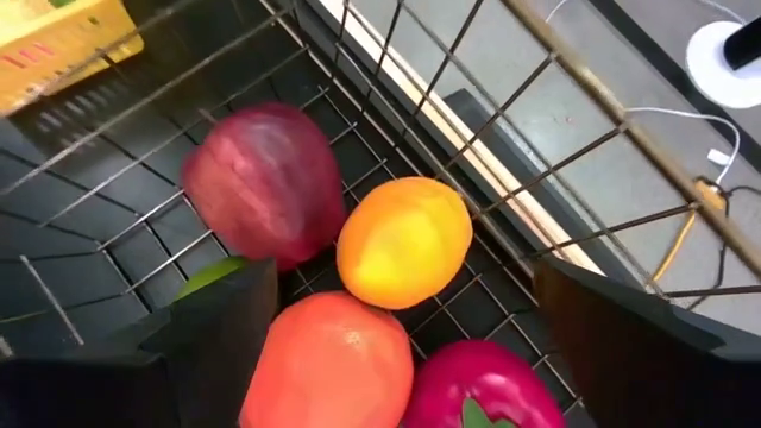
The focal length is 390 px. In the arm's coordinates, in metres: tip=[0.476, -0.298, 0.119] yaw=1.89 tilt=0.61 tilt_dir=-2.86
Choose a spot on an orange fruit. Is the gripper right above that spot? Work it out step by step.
Orange fruit: pixel (406, 237)
Spot straight below the gripper: (402, 288)
Gap right in the image ~ 0.002 m
Gap up in the image ~ 0.018 m
Image right, in the arm's axes = (cos(yaw), sin(yaw)) = (cos(1.89), sin(1.89)) = (-0.314, 0.949)
Image up, in the arm's axes = (-sin(yaw), cos(yaw)) = (-0.949, -0.314)
Move = gap right * image right + gap up * image up = 0.002 * (-0.314, 0.949) + 0.018 * (-0.949, -0.314) = (-0.018, -0.004) m
Goal = tip + move = (0.476, -0.298) + (-0.018, -0.004) = (0.458, -0.302) m
Length of the move = sqrt((-0.018)**2 + (-0.004)**2) = 0.018 m
Lined up (within 0.02 m)? 0.018 < 0.02, so yes
